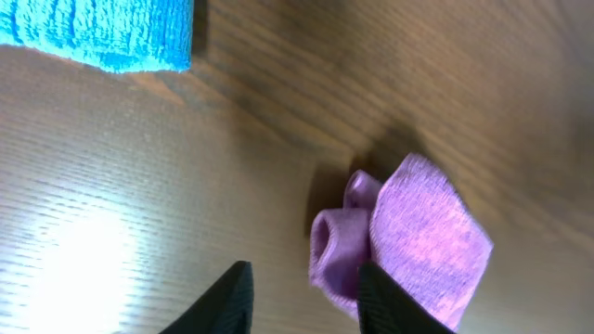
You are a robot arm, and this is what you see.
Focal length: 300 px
**Question:** A hand reaching in from which edge of the photo is less likely to knock the blue cloth at 122,36, right or left?
**Answer:** Right.

**Question:** Suppose a sheet of paper hides the photo's left half. Would most of the purple cloth at 403,225 be hidden?
**Answer:** No.

